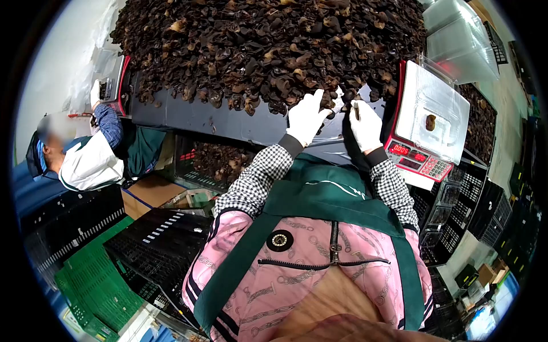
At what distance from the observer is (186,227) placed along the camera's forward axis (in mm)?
787

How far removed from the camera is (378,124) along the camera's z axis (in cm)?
38.3

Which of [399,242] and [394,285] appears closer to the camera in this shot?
[394,285]

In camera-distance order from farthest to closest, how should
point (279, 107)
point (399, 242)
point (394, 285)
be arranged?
point (279, 107) → point (399, 242) → point (394, 285)

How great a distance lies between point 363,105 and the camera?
372 mm

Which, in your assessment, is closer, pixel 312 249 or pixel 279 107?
pixel 312 249

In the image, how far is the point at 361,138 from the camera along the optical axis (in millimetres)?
391

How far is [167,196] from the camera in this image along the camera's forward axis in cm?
167.9

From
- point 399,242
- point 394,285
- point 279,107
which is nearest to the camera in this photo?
point 394,285

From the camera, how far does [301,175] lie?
432 millimetres

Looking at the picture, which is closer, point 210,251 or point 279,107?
point 210,251

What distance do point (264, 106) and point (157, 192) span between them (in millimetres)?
1773

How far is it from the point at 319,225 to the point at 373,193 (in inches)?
11.24

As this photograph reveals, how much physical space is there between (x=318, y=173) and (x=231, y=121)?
0.314 m

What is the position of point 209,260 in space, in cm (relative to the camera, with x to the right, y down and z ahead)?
(-8.6, 11.4, 18.2)

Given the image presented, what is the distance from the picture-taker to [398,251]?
185 mm

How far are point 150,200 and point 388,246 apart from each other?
6.937 feet

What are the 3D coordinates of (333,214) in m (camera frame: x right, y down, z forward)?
(0.077, 0.066, 0.234)

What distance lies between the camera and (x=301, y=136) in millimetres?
426

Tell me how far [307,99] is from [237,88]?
0.204m

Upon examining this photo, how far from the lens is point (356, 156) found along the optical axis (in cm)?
49.9

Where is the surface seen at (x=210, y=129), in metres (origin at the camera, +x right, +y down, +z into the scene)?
(-0.233, -0.130, 0.553)

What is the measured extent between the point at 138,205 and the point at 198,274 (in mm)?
1454
